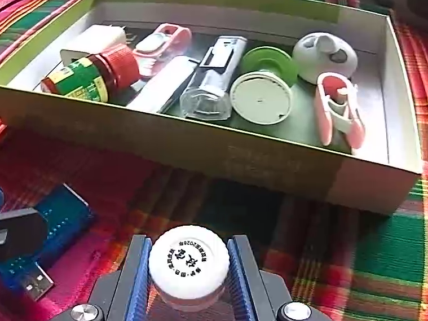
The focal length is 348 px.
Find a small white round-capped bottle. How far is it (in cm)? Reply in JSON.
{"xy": [188, 260], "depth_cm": 10.9}
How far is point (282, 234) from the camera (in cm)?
14.9
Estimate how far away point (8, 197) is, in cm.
17.3
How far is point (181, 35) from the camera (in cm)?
23.2
